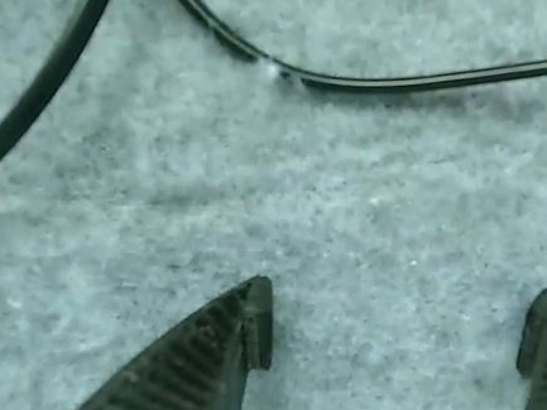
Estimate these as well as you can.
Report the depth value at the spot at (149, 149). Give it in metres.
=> The depth is 0.126 metres.
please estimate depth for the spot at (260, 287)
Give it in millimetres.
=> Looks like 116 millimetres.
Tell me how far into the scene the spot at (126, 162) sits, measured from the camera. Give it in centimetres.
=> That's 12.7 centimetres.
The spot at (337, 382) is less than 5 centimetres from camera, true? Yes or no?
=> no
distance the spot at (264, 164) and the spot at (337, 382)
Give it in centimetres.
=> It comes to 4.9 centimetres.
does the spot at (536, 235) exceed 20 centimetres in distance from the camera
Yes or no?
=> no
